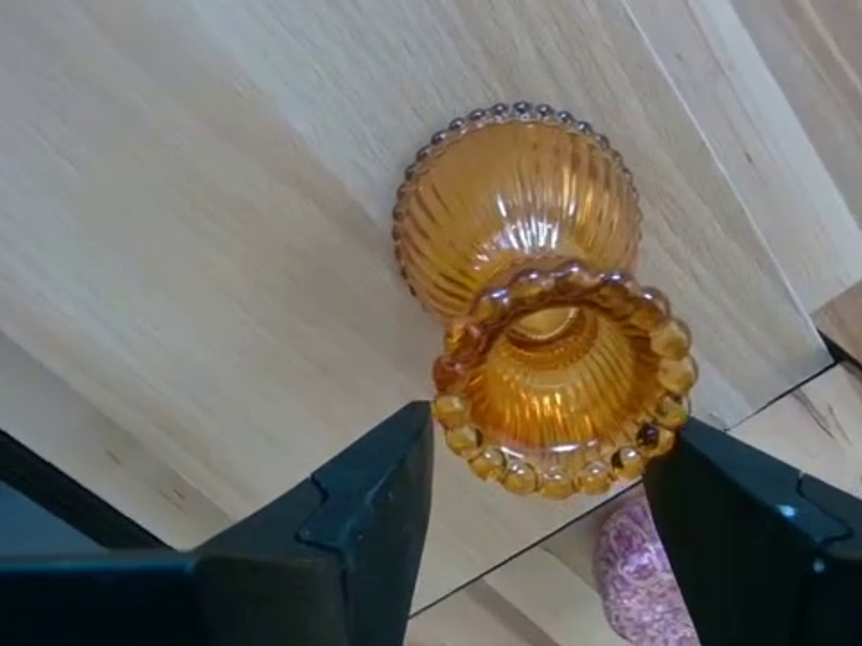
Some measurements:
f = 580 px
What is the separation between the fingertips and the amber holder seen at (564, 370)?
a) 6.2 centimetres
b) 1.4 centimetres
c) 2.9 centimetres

b

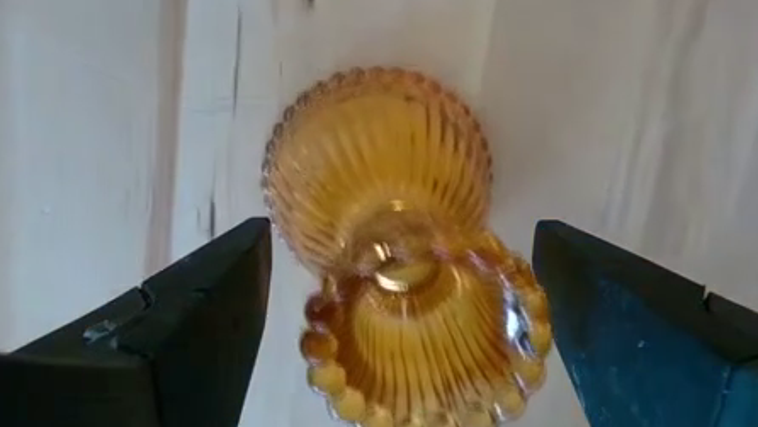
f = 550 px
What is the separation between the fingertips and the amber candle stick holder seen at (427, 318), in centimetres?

1.6 centimetres

